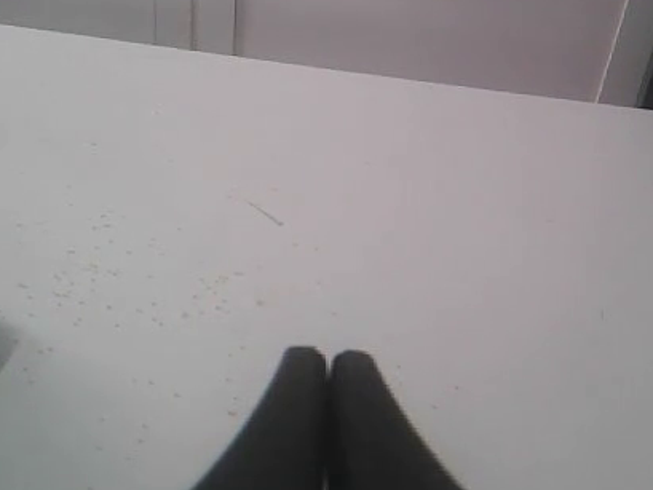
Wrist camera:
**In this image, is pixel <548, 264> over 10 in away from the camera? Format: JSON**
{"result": true}

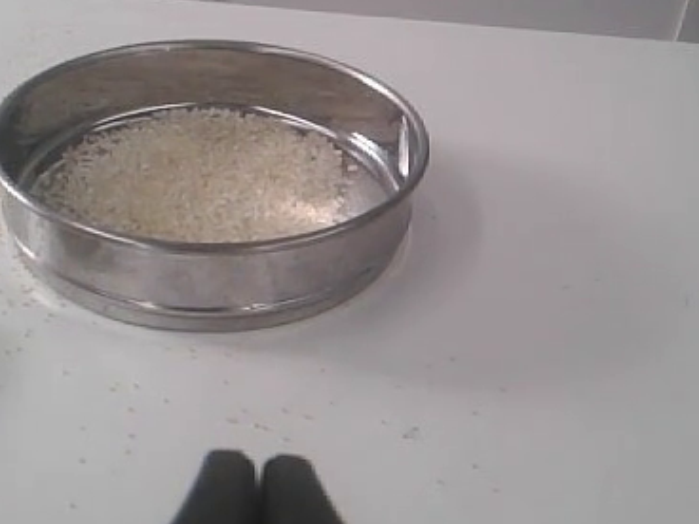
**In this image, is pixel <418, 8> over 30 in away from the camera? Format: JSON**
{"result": true}

